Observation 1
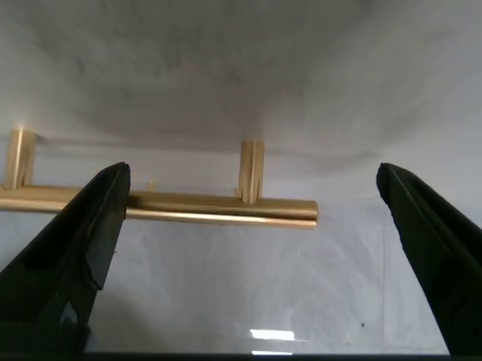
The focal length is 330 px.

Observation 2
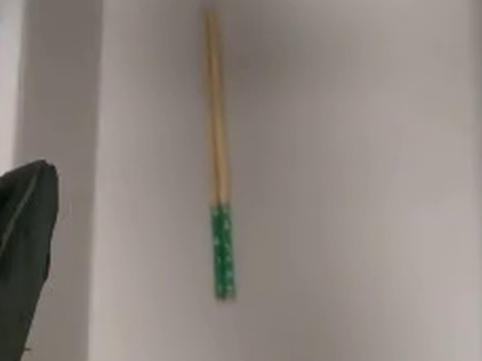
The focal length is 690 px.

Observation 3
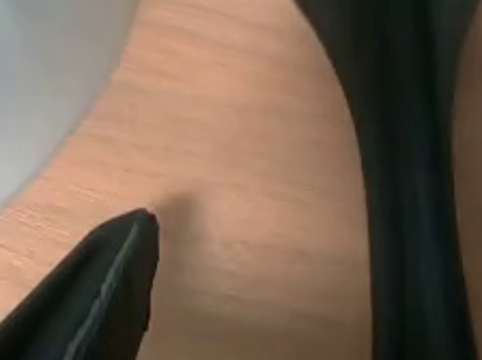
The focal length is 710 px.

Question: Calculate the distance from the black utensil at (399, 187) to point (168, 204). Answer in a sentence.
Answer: That's roughly 0.054 meters.

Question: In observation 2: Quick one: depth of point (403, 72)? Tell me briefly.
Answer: Approximately 0.547 meters.

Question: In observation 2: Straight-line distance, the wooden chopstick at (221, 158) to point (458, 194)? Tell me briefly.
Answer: About 0.190 meters, straight-line.

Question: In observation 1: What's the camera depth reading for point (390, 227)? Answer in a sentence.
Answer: It's 0.573 meters away.

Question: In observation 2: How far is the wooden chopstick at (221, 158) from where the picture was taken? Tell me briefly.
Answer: Maybe 0.567 meters.

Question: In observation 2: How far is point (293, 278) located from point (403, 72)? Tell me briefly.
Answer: Approximately 0.185 meters.

